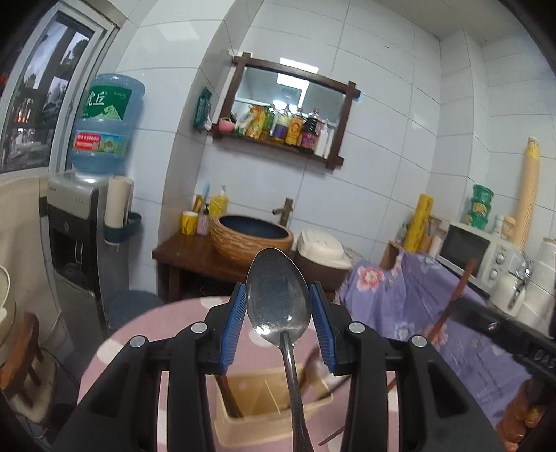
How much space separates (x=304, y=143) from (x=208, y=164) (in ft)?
1.81

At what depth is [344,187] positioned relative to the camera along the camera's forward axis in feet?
3.97

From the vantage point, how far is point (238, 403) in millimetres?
234

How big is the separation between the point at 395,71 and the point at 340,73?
45.3cm

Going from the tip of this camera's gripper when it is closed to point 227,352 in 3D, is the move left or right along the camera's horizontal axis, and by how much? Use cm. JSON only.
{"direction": "left", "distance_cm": 1.9}

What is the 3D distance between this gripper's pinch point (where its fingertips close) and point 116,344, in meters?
0.44

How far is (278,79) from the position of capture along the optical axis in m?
1.01

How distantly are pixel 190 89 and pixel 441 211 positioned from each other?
1.51 metres

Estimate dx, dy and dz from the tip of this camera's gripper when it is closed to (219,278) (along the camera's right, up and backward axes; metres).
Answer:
(-0.234, -0.141, -0.673)

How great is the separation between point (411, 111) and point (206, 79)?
129.5cm

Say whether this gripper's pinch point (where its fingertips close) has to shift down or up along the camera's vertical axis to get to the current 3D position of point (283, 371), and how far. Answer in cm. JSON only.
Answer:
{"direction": "down", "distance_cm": 15.8}

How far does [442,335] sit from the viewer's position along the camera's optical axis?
0.62 meters

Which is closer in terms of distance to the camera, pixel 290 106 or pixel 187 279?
pixel 187 279

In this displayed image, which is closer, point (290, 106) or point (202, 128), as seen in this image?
point (202, 128)

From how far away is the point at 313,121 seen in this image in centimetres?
99.8

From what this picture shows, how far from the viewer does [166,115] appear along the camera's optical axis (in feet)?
2.23

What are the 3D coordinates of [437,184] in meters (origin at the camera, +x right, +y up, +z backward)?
(1.072, 0.331, -1.117)

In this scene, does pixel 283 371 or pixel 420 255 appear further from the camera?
pixel 420 255

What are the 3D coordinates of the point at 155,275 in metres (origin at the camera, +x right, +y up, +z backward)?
(-0.572, -0.194, -0.863)

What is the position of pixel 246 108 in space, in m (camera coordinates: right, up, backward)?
(-0.182, 0.718, -1.064)

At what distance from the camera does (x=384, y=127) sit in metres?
1.11

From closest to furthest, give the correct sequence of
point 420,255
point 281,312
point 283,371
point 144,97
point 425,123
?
1. point 281,312
2. point 283,371
3. point 144,97
4. point 420,255
5. point 425,123

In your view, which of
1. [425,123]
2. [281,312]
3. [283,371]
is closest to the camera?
[281,312]

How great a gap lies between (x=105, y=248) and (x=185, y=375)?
85.4 cm

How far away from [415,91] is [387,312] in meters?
1.47

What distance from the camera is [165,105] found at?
0.67 meters

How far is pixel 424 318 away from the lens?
790 millimetres
